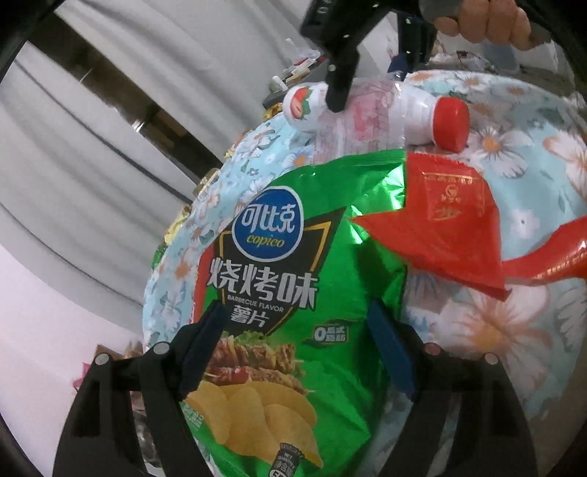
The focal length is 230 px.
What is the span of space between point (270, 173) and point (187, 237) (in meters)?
0.18

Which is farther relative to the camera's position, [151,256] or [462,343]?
[151,256]

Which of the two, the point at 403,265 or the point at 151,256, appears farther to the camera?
the point at 151,256

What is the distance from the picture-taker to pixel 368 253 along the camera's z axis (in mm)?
107

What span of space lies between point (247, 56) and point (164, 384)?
1577mm

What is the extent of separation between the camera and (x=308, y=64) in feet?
3.29

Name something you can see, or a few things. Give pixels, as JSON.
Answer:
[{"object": "bag", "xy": [294, 294]}]

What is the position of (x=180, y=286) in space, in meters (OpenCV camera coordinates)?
(-0.146, 0.048, 0.267)

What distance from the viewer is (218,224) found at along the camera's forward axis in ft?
0.94

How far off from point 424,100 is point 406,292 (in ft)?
0.39

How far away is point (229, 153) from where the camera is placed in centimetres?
49.4

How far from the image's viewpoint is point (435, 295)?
0.09 meters

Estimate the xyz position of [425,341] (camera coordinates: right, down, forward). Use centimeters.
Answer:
(5.7, 4.0, 8.0)

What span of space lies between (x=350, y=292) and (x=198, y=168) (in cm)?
127.3

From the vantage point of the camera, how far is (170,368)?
6.5 centimetres

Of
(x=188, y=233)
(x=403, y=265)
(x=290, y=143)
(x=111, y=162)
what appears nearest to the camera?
(x=403, y=265)

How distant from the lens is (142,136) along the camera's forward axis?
0.83m

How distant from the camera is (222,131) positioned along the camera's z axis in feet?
3.43
